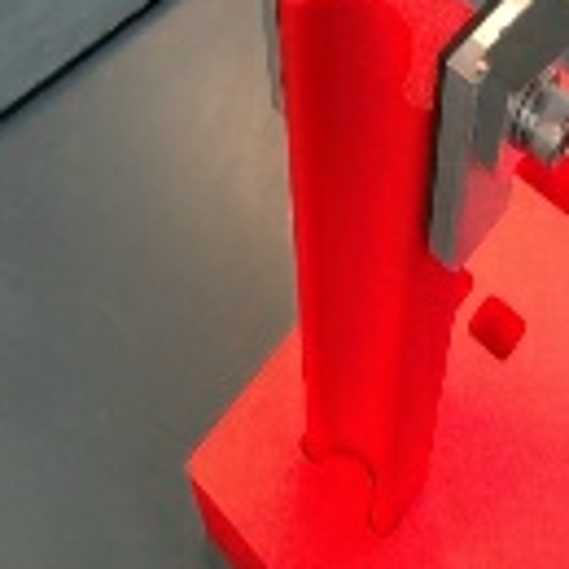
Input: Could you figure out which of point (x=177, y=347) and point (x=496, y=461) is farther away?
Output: point (x=177, y=347)
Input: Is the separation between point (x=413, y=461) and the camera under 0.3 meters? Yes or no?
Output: Yes.
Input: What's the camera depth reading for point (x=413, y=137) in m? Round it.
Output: 0.12
